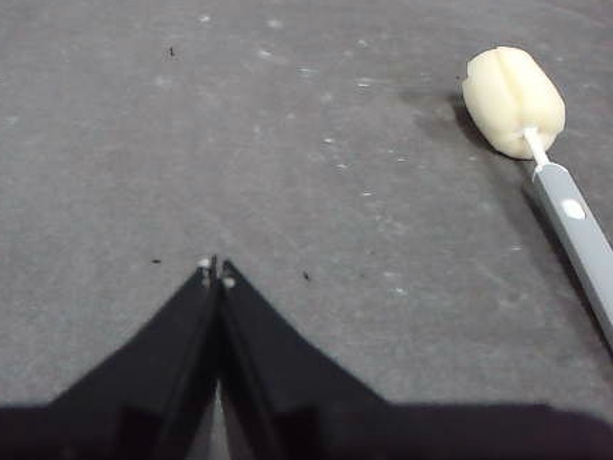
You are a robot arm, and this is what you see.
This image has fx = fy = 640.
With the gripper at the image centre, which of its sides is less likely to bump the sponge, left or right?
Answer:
left
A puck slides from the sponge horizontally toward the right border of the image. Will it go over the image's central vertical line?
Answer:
no
